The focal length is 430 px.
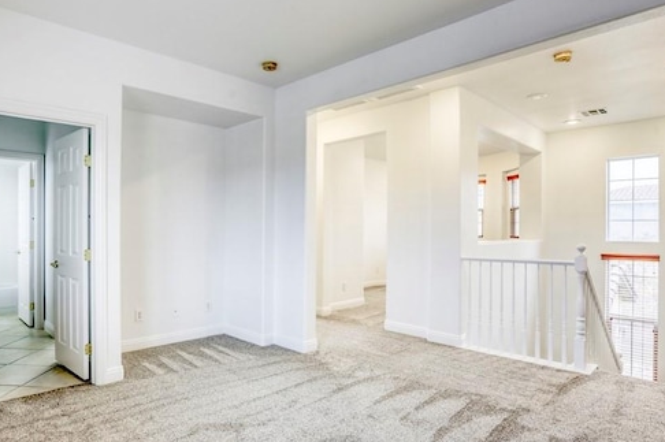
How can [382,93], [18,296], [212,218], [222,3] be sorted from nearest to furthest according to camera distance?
[222,3]
[382,93]
[212,218]
[18,296]

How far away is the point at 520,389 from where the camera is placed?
3461mm

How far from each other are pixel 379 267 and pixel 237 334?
565 centimetres

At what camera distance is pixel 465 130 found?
5.02 m

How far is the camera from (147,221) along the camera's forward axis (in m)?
4.34

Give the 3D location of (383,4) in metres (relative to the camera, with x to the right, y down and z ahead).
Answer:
(0.33, -1.45, 2.95)

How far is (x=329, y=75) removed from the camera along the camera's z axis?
4.12m

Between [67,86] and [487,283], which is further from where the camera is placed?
[487,283]

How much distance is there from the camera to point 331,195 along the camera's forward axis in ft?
21.5

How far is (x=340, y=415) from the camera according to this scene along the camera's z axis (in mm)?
2840

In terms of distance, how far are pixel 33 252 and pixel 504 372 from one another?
5.55m

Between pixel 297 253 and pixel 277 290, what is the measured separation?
50 centimetres

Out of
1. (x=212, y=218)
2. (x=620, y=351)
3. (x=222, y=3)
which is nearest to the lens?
(x=222, y=3)

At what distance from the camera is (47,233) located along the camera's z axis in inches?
178

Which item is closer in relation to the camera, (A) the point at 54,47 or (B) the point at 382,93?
(A) the point at 54,47

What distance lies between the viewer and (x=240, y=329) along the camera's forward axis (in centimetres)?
475

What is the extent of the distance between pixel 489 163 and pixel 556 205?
172 cm

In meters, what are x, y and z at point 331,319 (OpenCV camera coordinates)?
(-0.03, 1.40, 6.01)

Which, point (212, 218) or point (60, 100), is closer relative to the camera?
point (60, 100)

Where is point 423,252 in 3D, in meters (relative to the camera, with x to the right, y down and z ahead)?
(1.06, 0.38, 5.21)

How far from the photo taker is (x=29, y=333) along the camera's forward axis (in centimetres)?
477

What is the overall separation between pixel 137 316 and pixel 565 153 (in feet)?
23.1

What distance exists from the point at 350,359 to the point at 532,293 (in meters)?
4.11
